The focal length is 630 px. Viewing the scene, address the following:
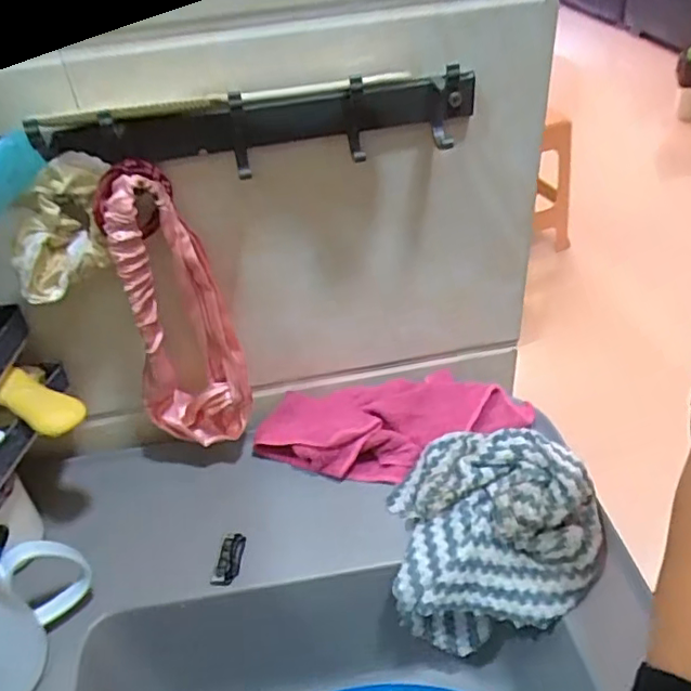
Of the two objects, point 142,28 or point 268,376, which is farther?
point 268,376

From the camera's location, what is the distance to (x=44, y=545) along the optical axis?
40.7cm

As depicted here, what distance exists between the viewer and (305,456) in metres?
0.527

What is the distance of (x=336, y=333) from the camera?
549 millimetres

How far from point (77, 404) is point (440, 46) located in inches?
13.72

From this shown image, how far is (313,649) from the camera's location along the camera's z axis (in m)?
0.504

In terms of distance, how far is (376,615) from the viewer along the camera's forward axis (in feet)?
1.621

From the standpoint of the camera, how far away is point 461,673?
20.85 inches

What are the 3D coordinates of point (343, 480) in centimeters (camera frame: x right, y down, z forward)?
(-0.1, 11.3, 52.9)

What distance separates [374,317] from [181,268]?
0.579 ft

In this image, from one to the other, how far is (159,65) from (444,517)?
0.375 meters

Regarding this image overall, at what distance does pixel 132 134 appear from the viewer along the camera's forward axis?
0.416 metres

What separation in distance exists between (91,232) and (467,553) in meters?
0.347

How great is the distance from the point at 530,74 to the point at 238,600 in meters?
0.422

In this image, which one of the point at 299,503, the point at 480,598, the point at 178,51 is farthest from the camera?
the point at 299,503

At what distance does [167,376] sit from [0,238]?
5.98 inches

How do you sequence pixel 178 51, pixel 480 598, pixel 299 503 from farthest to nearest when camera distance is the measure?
pixel 299 503 → pixel 480 598 → pixel 178 51

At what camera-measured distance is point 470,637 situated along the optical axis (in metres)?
0.494

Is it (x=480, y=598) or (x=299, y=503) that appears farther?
(x=299, y=503)

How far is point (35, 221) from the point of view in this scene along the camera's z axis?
0.409 metres

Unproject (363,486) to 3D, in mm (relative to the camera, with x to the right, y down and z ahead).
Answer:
(15, 117, 522)

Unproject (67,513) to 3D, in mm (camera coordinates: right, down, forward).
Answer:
(-229, 139, 520)
